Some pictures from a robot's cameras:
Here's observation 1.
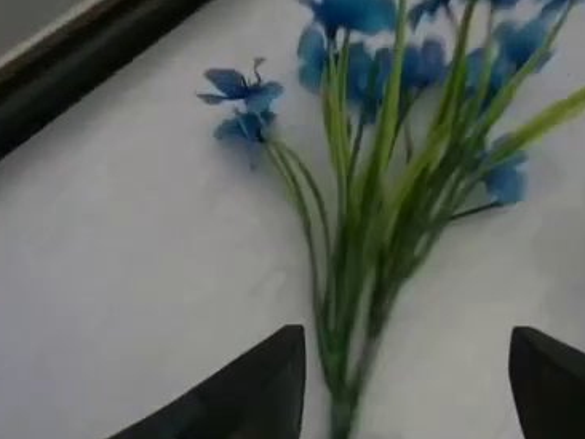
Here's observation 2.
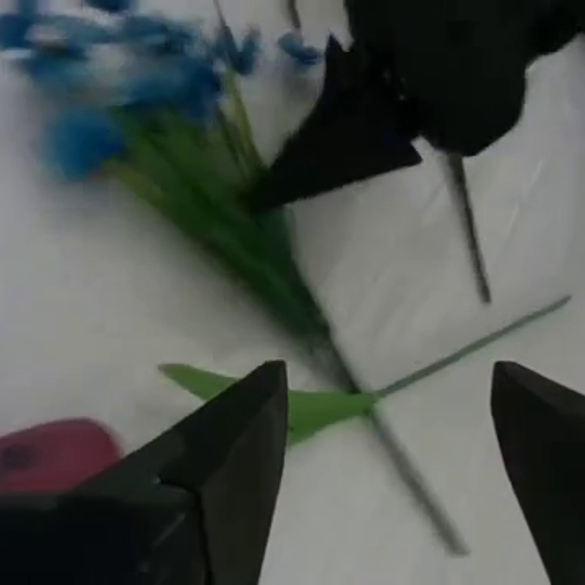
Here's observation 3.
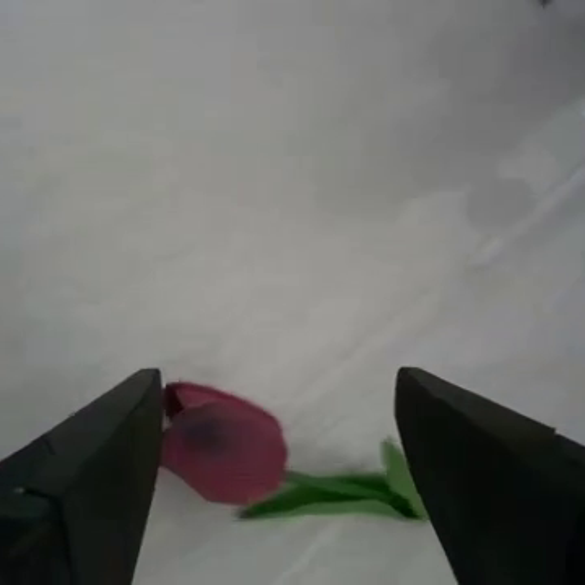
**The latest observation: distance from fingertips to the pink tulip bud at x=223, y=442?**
about 6.1 centimeters

